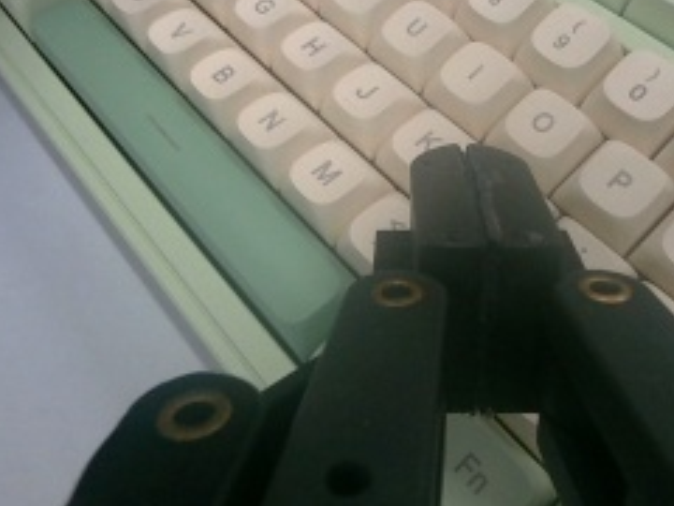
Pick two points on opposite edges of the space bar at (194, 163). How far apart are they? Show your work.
Physical size ≈ 1.7 cm
Opposite edges: (160, 195), (221, 140)
Size in pixels = √((221 - 160)² + (195 - 140)²) = 82 px
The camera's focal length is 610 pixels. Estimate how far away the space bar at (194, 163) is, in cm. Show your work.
Distance from the camera = focal length · physical size / size in pixels = 610 · 1.7 / 82 = 12.6 cm
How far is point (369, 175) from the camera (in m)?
0.123
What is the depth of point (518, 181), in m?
0.091
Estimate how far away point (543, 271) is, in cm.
7.7
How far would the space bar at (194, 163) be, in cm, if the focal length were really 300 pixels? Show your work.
Distance from the camera = focal length · physical size / size in pixels = 300 · 1.7 / 82 = 6.2 cm
